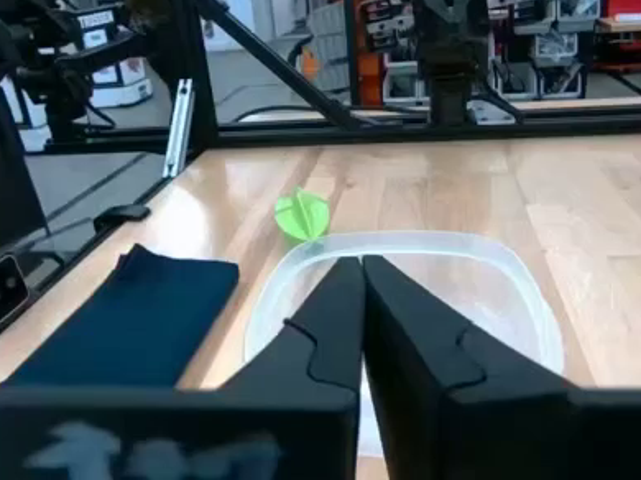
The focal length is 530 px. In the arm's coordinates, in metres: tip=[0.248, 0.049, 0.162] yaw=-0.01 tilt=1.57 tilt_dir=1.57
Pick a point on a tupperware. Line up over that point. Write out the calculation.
Tupperware: at (488, 296)
Spot straight below the gripper: below the image
Offset right in the image ≈ 0.100 m
Offset up in the image ≈ 0.226 m
Image right, in the arm's axes = (cos(yaw), sin(yaw)) = (cos(-0.01), sin(-0.01)) = (1.000, -0.010)
Image up, in the arm's axes = (-sin(yaw), cos(yaw)) = (0.010, 1.000)
Move = offset right × image right + offset up × image up = 0.100 × (1.000, -0.010) + 0.226 × (0.010, 1.000) = (0.102, 0.225) m
Goal = tip + move = (0.248, 0.049) + (0.102, 0.225) = (0.350, 0.274) m
Distance to move = √(0.102² + 0.225²) = 0.247 m
Lined up before moving (within 0.02 m)? 0.247 ≥ 0.02, so no
